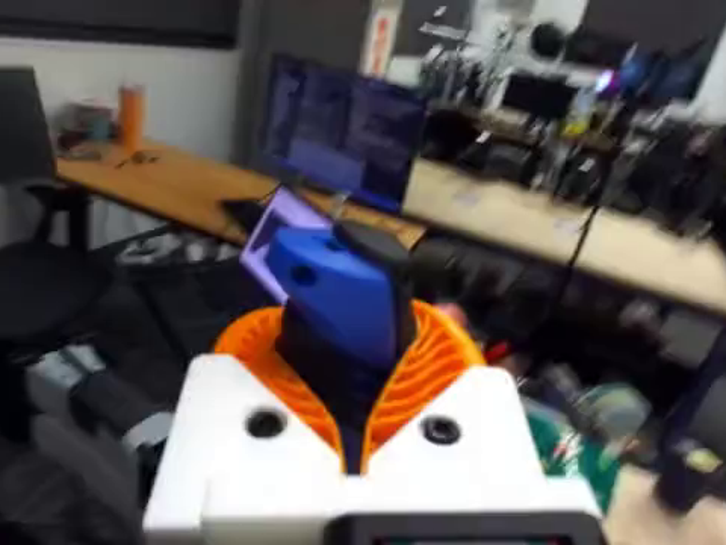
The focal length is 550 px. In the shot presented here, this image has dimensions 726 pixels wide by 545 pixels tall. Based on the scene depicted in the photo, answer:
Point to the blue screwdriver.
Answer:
(339, 309)

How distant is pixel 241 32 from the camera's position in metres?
3.163

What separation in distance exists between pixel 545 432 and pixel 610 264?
1.371m

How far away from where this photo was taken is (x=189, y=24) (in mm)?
2765

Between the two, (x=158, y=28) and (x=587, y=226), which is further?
(x=158, y=28)

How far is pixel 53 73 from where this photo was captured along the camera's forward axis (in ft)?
7.020

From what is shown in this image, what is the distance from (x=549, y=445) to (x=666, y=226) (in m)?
2.310

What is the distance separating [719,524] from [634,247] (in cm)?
171.7

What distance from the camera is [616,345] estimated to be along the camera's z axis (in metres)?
2.188

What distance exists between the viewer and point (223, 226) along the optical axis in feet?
5.435

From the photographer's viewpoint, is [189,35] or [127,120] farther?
[189,35]

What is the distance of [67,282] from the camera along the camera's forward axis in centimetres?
179.2

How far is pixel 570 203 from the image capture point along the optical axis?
2.830m

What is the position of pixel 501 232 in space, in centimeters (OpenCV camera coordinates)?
(54.5, -15.9, 220.5)

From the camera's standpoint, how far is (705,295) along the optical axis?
199.7 cm

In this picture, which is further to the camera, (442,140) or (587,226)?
(442,140)

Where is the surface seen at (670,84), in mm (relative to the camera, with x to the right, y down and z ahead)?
(2953, -1815, 5397)

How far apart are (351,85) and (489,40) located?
438.2 cm
